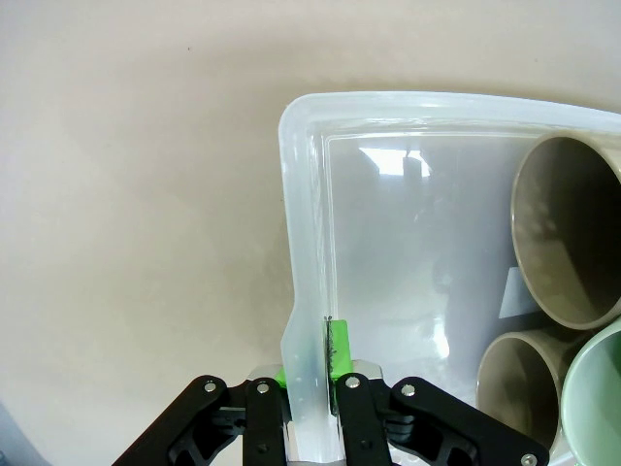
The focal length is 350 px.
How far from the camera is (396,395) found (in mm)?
93

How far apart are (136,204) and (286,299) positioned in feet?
0.325

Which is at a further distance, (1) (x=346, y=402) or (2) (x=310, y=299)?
(2) (x=310, y=299)

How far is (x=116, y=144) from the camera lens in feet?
0.536

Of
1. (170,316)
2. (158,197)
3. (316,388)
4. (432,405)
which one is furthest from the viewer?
(170,316)

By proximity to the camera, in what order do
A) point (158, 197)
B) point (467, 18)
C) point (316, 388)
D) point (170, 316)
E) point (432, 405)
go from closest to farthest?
point (432, 405)
point (316, 388)
point (467, 18)
point (158, 197)
point (170, 316)

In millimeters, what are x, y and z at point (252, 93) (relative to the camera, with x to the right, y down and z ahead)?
(-27, -68, 155)

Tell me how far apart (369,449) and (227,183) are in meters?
0.137

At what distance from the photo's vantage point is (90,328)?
0.685 feet

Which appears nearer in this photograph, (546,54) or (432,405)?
(432,405)

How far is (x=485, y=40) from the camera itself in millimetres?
141

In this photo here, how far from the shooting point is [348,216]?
0.161 m

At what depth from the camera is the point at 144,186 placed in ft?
0.564

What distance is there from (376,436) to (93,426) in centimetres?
31.2

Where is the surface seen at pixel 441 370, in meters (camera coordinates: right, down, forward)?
(0.079, 0.079, 0.191)

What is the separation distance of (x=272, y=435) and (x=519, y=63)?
0.195 m

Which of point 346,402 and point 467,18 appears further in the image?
point 467,18

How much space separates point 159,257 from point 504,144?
0.193 meters

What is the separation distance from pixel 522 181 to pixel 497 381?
0.382 ft

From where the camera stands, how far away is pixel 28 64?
0.144 metres

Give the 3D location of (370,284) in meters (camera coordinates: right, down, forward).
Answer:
(0.030, 0.023, 0.172)

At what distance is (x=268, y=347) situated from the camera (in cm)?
20.8

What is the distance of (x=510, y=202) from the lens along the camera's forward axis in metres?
0.153
